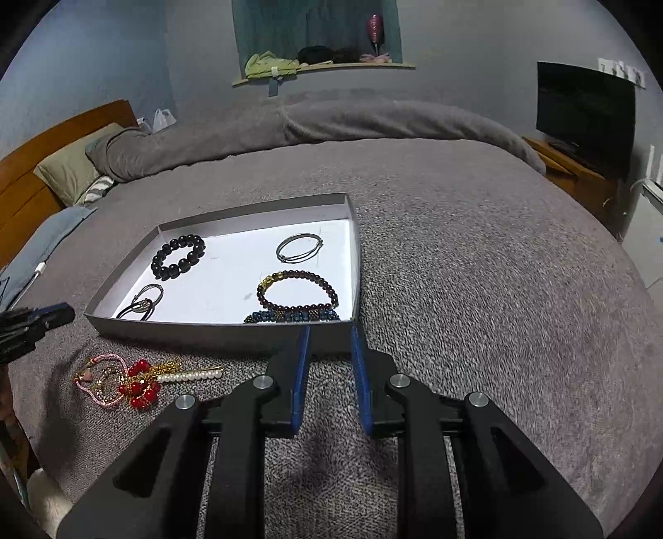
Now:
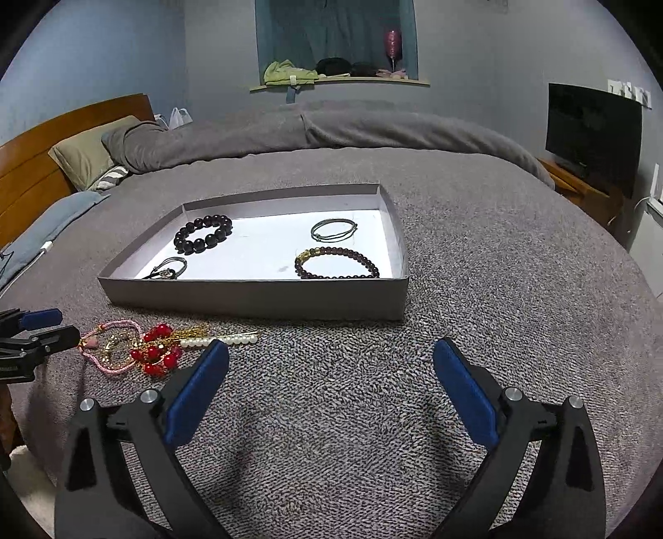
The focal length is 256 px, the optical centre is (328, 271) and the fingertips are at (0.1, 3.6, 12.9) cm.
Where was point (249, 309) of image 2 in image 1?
[213, 346]
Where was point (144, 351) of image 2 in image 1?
[128, 387]
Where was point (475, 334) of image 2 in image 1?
[432, 367]
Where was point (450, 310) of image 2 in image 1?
[407, 341]
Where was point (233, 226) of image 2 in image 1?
[206, 246]
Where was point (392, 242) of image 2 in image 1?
[353, 267]
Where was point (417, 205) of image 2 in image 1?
[389, 210]
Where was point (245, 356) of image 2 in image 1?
[212, 391]
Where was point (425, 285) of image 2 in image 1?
[385, 311]
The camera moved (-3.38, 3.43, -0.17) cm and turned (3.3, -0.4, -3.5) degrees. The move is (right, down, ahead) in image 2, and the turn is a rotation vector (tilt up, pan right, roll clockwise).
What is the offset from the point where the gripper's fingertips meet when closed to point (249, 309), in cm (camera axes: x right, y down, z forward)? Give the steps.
In image 1: (213, 346)
Lens distortion: too large to triangulate
Depth by eye ≈ 17.4 cm
Right of the camera ≈ -5.6 cm
Down from the camera ≈ 2.7 cm
From the fingertips = (right, down, depth) - fingertips = (-5.6, 2.7, 17.4) - (0.1, 3.6, 12.9) = (-5.7, -0.9, 4.5) cm
Between the fingers? no
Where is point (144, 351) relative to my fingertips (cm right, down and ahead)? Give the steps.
In image 1: (128, 387)
Lens distortion: too large to triangulate
Depth by eye ≈ 13.8 cm
Right of the camera ≈ -12.8 cm
Down from the camera ≈ 5.5 cm
From the fingertips = (right, down, depth) - fingertips = (-12.8, 5.5, 13.8) - (0.1, 3.6, 12.9) = (-12.9, 1.9, 0.9) cm
Between the fingers? no
